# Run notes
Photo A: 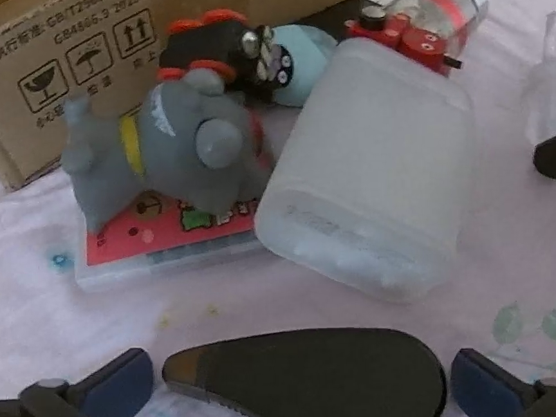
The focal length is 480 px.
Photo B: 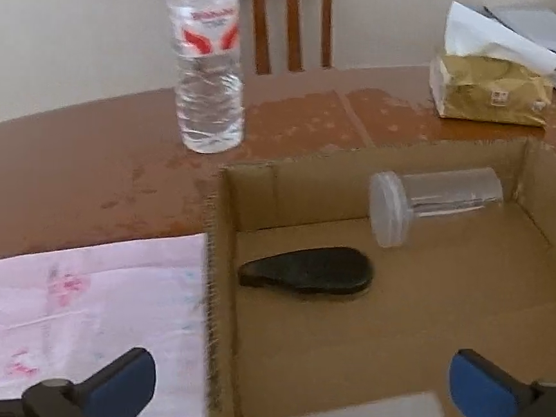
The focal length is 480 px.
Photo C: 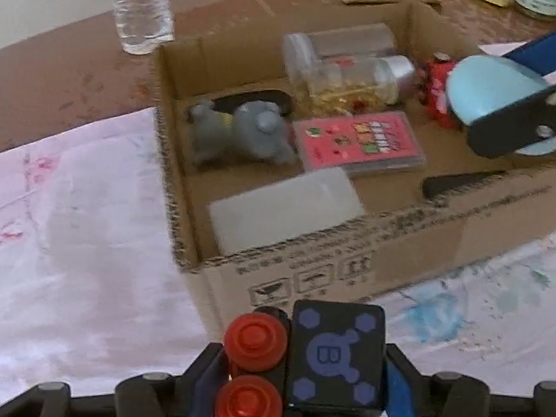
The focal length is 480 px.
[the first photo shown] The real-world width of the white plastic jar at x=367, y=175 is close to 2.5 inches.
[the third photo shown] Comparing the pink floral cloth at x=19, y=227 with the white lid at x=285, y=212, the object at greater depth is the pink floral cloth.
